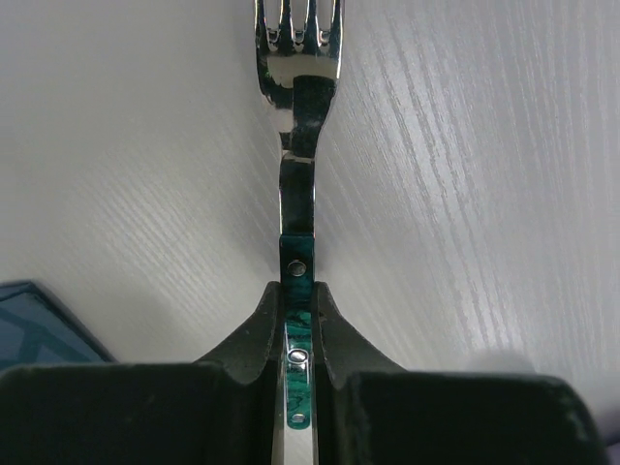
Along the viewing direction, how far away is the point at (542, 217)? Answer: 5.7 in or so.
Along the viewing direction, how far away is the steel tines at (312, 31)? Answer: 4.1 in or so.
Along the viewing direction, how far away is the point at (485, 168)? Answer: 5.3 in or so.
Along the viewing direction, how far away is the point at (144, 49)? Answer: 4.5 in or so.
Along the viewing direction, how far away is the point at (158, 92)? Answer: 4.7 in or so.
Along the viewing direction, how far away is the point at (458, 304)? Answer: 6.5 in or so.
